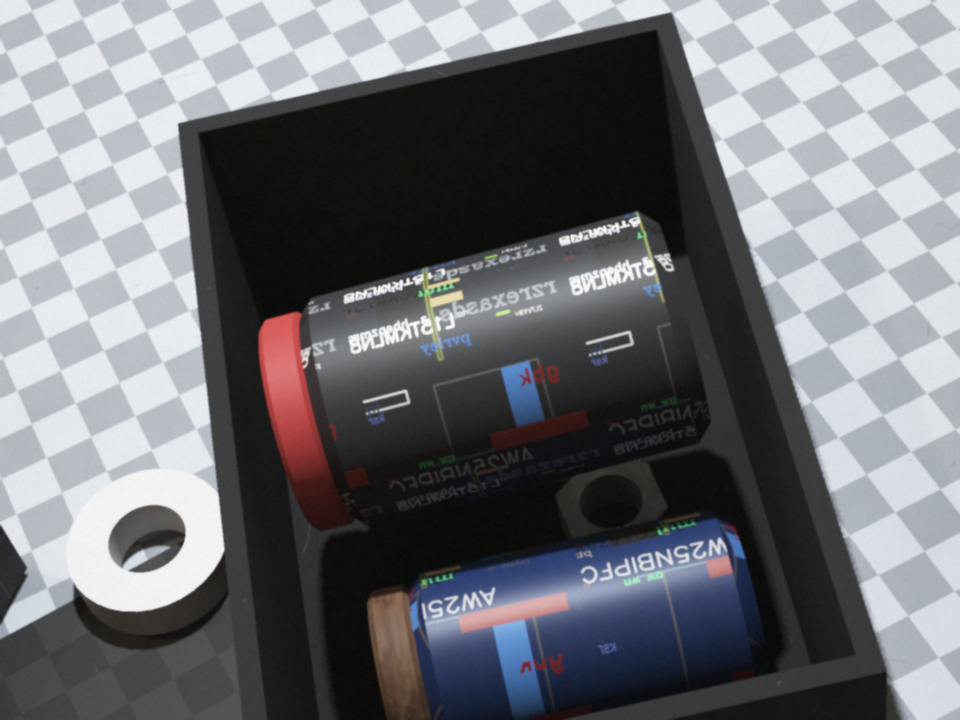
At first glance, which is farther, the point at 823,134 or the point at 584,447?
the point at 823,134

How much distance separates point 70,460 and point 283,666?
0.669 ft

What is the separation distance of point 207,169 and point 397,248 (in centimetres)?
10.4

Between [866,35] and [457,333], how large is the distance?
0.347 m

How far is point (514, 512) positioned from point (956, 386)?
7.34 inches

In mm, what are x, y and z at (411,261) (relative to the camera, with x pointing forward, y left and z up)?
(908, 30, 43)

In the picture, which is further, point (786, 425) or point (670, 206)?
point (670, 206)

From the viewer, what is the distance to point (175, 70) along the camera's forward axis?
1.027 m

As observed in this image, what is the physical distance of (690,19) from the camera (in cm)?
99.7

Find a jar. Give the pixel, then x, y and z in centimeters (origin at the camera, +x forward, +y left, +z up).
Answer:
(571, 625), at (72.4, -3.1, -9.1)

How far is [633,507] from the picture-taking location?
0.833 metres

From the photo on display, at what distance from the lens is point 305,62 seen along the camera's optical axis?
1017 mm

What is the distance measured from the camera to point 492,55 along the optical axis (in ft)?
2.719

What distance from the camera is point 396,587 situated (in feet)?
2.483

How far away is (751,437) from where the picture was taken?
2.664 ft

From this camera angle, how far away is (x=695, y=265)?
2.889 ft

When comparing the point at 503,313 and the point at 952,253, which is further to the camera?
the point at 952,253

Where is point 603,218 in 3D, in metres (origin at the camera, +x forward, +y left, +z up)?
(0.907, -0.053, 0.061)
